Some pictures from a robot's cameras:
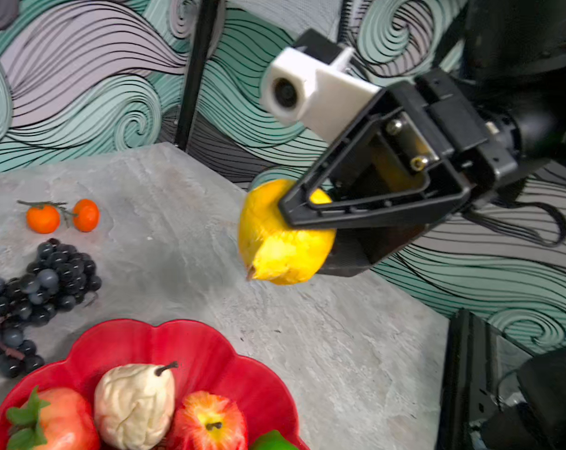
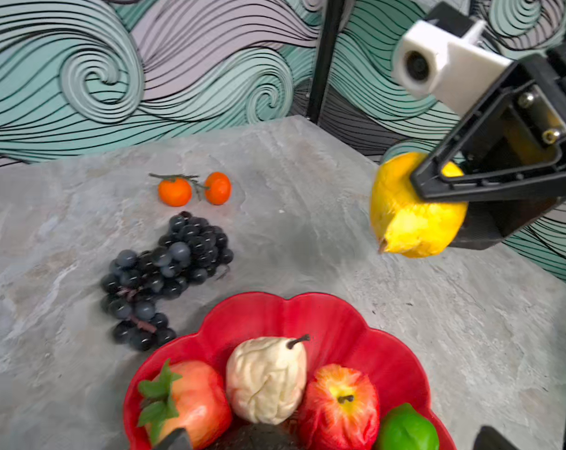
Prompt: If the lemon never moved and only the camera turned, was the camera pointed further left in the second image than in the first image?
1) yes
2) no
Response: 1) yes

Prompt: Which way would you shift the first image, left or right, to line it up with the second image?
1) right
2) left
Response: 1) right

